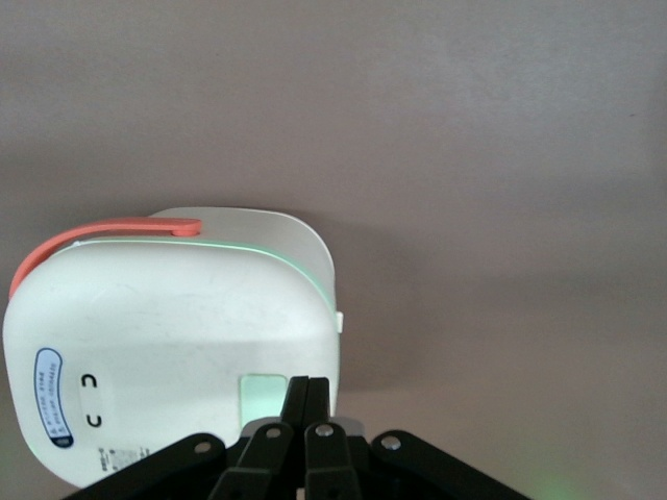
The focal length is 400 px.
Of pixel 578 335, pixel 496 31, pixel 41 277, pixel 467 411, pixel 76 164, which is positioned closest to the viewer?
pixel 41 277

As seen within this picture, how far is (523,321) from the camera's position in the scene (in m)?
0.393

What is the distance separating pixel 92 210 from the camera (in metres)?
0.367

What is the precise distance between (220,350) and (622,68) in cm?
38.1

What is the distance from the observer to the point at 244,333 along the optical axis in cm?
20.2

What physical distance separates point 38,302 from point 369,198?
253 mm

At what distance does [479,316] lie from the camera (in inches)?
15.44

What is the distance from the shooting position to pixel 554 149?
349 mm

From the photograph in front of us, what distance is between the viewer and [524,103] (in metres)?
0.339

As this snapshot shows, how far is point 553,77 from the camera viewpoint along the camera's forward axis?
333 millimetres

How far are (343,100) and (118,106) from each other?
0.193 meters

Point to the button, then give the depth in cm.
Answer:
(260, 396), 20.9 cm

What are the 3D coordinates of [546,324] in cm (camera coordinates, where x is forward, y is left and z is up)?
(39.4, -20.6, -7.3)

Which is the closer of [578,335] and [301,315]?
[301,315]

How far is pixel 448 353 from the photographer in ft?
1.325

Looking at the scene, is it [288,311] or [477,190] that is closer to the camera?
[288,311]

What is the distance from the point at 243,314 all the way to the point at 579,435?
42.0 cm

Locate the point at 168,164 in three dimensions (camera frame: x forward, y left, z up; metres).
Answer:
(0.355, 0.151, 0.077)
